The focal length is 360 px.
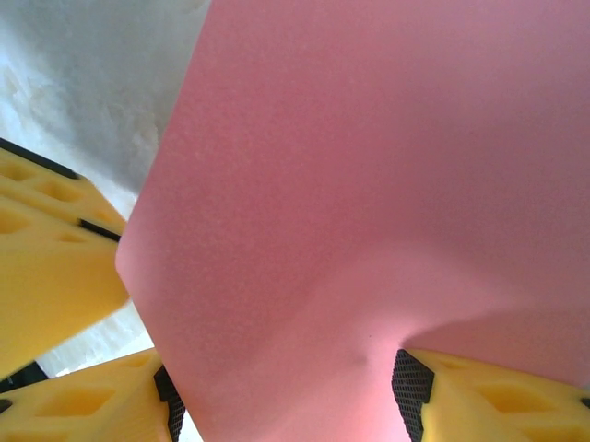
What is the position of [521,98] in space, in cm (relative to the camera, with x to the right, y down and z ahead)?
(3.8, -2.2, 6.1)

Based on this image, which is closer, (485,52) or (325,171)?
(485,52)

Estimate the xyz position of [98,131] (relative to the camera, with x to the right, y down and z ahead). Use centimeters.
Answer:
(-8.0, -3.8, 14.6)

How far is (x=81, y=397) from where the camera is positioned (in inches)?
2.80

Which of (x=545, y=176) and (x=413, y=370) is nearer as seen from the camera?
(x=545, y=176)

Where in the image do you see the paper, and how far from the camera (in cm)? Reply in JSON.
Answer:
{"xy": [370, 184], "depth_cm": 8.1}

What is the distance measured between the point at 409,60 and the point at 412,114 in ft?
0.03

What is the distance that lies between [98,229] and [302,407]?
7.1cm

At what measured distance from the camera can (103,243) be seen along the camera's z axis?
0.289 feet

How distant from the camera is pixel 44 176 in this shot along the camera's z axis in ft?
0.34

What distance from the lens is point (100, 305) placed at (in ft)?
0.29

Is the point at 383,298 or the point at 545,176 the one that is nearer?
the point at 545,176

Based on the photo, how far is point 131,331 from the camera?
18.7cm

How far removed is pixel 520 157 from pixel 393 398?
66 mm

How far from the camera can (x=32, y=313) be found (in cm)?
7.6

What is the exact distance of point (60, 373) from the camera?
0.30 m

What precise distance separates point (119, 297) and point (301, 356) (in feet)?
0.16

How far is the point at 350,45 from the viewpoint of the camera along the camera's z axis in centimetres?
7.4
